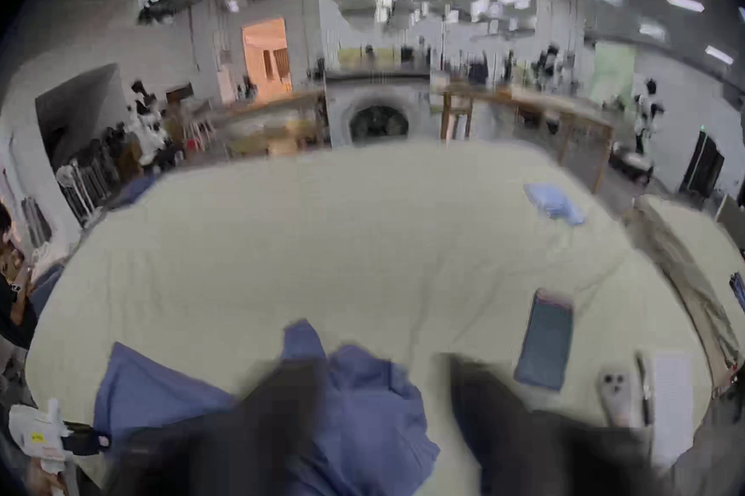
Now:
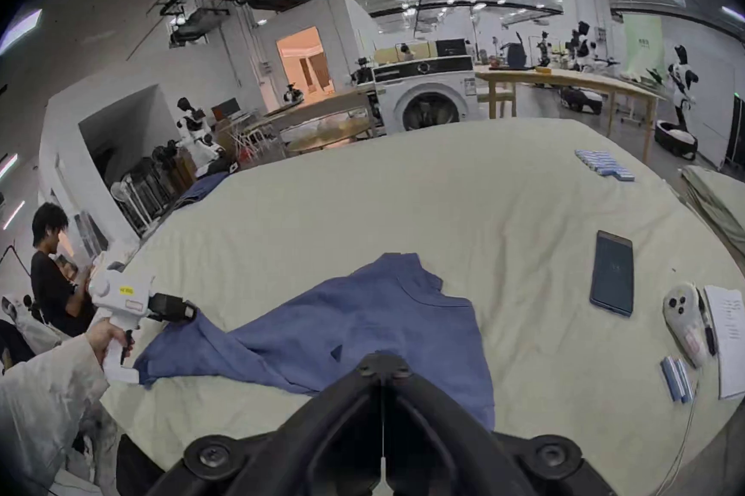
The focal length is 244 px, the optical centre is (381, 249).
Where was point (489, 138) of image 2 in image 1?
[434, 165]
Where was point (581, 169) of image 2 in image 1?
[527, 209]
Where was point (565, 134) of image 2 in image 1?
[516, 162]
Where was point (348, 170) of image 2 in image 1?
[278, 190]
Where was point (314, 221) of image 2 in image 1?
[234, 254]
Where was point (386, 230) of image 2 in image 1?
[305, 275]
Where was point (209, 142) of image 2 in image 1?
[157, 129]
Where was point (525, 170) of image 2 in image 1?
[466, 207]
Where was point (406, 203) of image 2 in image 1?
[330, 242]
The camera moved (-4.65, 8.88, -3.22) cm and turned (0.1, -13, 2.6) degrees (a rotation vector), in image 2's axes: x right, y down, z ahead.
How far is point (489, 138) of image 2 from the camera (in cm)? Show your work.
Match in image 1: (434, 165)
Lens distortion: too large to triangulate
Depth by eye ≈ 71.0 cm
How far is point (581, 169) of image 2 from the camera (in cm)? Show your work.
Match in image 1: (527, 209)
Lens distortion: too large to triangulate
Depth by eye ≈ 47.9 cm
